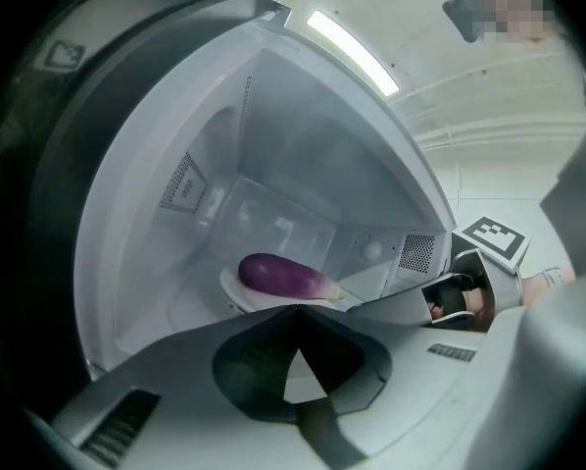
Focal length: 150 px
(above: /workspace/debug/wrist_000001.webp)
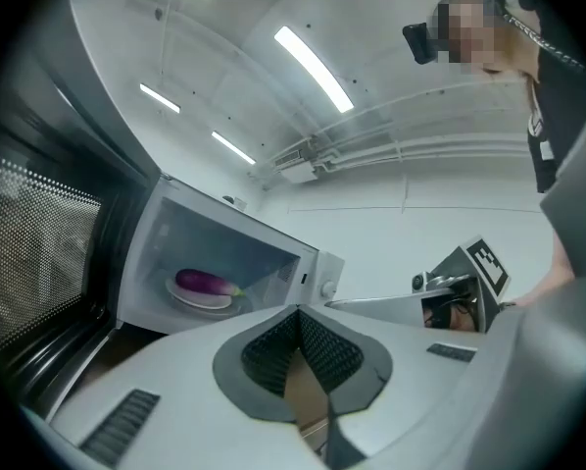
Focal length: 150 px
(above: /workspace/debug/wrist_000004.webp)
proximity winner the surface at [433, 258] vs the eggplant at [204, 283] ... The eggplant at [204, 283]
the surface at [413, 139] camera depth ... 1405 millimetres
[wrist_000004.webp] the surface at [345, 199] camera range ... 2576 millimetres
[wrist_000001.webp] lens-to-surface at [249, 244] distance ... 323 millimetres
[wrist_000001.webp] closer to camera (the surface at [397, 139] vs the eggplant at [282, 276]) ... The surface at [397, 139]
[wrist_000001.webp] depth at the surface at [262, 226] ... 331 millimetres
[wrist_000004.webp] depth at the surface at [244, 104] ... 2434 millimetres
